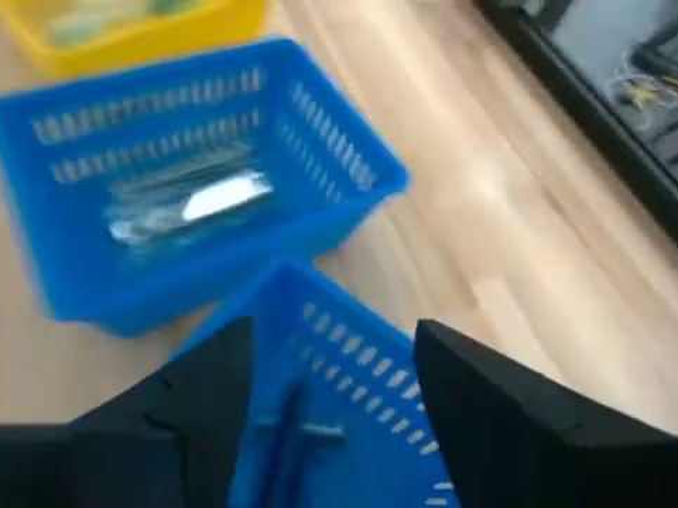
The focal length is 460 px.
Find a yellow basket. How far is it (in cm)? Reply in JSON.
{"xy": [223, 23], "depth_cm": 26.7}
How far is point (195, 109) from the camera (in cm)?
23.6
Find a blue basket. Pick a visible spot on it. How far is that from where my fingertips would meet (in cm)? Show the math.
Where the fingertips would meet: pixel (344, 333), depth ≈ 10.9 cm
Blue basket: pixel (88, 133), depth ≈ 21.4 cm
Forward = object depth - fingertip depth = 21.4 - 10.9 = 10.5 cm
Right of the fingertips ≈ -11.0 cm
Down from the fingertips ≈ -7.6 cm
Total distance = √(forward² + right² + down²) = √(10.5² + (-11.0)² + (-7.6)²) = 17.0 cm
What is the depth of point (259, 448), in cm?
18.5
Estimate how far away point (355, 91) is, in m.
0.316
